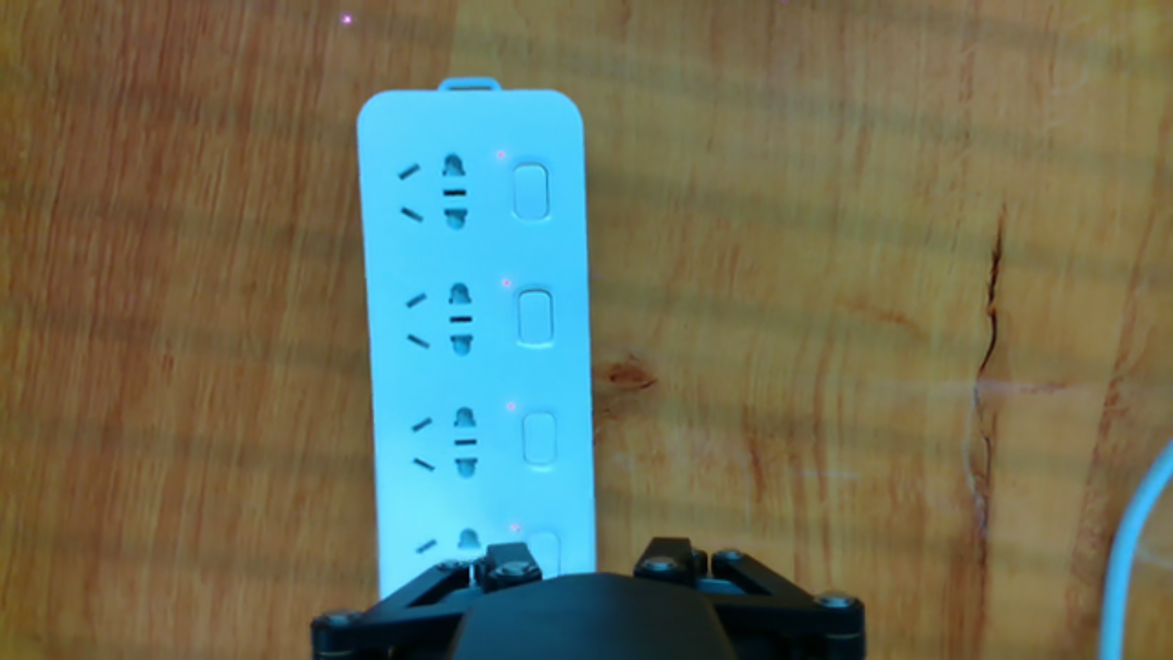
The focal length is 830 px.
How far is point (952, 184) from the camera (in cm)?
32.2
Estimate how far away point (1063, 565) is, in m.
0.341
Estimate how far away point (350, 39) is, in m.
0.296
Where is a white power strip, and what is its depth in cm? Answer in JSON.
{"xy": [470, 147], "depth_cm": 27.5}
